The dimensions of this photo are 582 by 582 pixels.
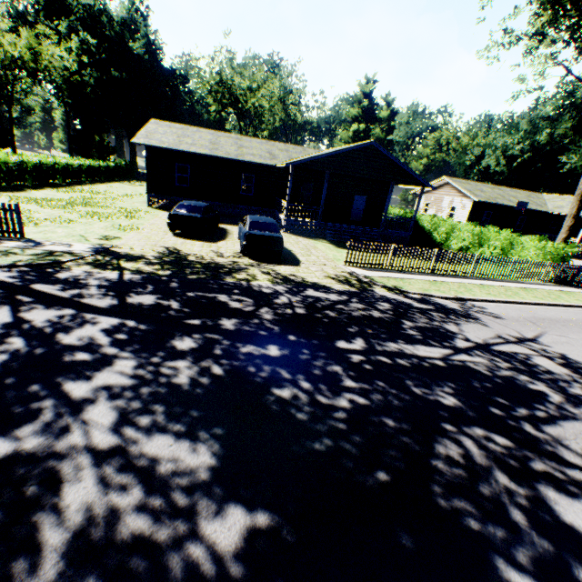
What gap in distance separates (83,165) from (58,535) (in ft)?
135

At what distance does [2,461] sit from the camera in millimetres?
3359

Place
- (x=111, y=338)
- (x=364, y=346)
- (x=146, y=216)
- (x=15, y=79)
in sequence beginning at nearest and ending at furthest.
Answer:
(x=111, y=338)
(x=364, y=346)
(x=146, y=216)
(x=15, y=79)

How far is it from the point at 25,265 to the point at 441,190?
41005 millimetres

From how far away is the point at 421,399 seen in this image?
18.0 feet

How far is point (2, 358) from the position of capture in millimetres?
4902

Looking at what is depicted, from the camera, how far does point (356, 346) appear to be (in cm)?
702

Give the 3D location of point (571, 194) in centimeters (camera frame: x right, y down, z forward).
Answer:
(4386, -1514, 4550)

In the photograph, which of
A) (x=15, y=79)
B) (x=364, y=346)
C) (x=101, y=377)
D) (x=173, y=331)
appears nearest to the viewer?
(x=101, y=377)

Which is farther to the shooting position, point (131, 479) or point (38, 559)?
point (131, 479)

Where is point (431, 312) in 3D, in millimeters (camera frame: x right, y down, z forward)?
(4787, 728, 9914)

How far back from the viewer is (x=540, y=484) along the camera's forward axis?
4121 millimetres

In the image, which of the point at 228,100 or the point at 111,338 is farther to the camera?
the point at 228,100

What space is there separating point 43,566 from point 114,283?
705cm

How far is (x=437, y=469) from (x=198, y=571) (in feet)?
10.6

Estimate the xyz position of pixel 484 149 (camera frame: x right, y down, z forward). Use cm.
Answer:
(3590, -2627, 5406)

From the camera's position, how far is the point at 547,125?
146ft

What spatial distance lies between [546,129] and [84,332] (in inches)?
2620

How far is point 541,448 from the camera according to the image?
15.6 feet

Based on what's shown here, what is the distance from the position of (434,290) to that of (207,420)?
35.5 feet

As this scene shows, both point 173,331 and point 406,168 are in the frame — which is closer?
point 173,331

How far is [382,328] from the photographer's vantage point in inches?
320

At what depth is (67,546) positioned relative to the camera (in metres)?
2.74
